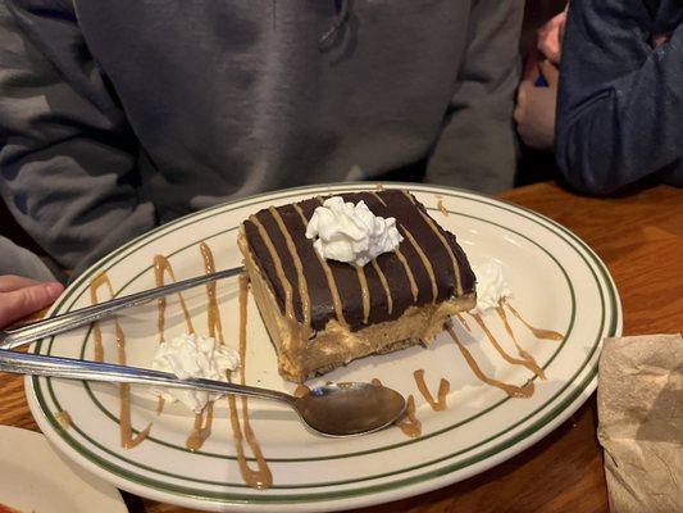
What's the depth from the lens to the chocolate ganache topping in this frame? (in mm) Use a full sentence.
Seen from the camera, the chocolate ganache topping lies at a depth of 409 mm.
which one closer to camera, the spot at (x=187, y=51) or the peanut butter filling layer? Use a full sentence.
From the camera's viewpoint, the closer of the spot at (x=187, y=51) and the peanut butter filling layer is the peanut butter filling layer.
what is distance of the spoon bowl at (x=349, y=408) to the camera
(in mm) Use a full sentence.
The distance between the lens and the spoon bowl at (x=349, y=408) is 397 mm.
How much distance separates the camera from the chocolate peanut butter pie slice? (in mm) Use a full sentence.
The range from the camera to the chocolate peanut butter pie slice is 411 mm.
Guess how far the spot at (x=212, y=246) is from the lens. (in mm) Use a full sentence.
Judging by eye, the spot at (x=212, y=246) is 497 mm from the camera.
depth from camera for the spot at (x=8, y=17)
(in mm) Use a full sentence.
Judging by eye, the spot at (x=8, y=17) is 503 mm from the camera.
